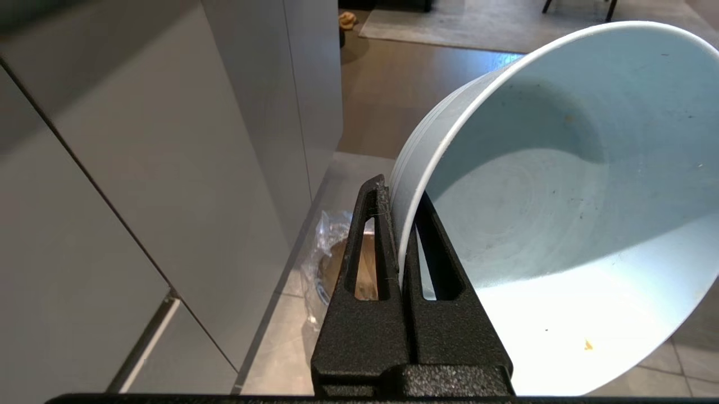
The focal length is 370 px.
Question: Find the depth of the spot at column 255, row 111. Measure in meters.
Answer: About 0.620 meters

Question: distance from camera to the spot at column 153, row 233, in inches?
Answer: About 16.7 inches

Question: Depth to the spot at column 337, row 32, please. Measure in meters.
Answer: About 0.984 meters

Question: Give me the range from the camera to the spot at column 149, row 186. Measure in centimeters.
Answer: About 40.7 centimeters

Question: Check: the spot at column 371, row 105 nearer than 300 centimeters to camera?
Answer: Yes

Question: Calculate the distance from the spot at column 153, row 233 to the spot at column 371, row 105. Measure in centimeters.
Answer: About 123.4 centimeters

